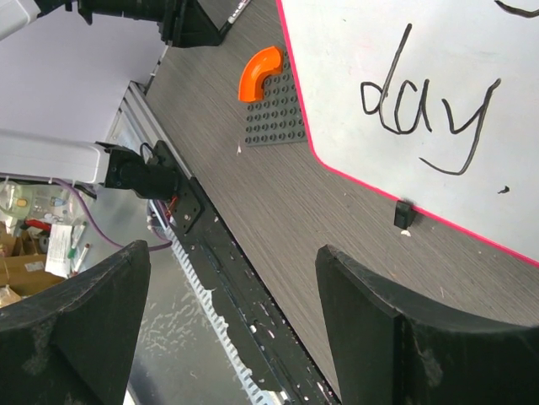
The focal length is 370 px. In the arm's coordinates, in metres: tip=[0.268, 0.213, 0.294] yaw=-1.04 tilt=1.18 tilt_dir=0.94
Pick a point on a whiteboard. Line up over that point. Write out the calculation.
Whiteboard: at (500, 175)
Spot straight below the gripper: (440, 255)
Gap right in the image ≈ 0.066 m
Gap up in the image ≈ 0.054 m
Image right, in the arm's axes = (cos(yaw), sin(yaw)) = (cos(-1.04), sin(-1.04)) = (0.506, -0.862)
Image up, in the arm's axes = (-sin(yaw), cos(yaw)) = (0.862, 0.506)
Move = gap right · image right + gap up · image up = 0.066 · (0.506, -0.862) + 0.054 · (0.862, 0.506) = (0.080, -0.030) m
Target = tip + move = (0.268, 0.213) + (0.080, -0.030) = (0.348, 0.183) m
Distance to move = √(0.080² + (-0.030)²) = 0.085 m
Lined up before the move (within 0.02 m)? 0.085 ≥ 0.02, so no
